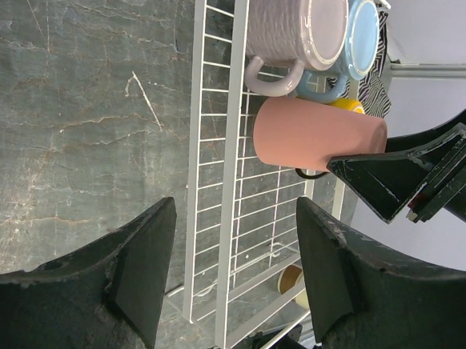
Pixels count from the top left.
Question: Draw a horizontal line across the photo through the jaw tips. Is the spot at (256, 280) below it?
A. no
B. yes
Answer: B

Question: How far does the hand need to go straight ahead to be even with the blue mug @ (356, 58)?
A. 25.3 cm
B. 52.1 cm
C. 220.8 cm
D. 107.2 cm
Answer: A

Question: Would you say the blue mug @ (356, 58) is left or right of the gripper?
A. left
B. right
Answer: B

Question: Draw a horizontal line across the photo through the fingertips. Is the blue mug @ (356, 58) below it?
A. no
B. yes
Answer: A

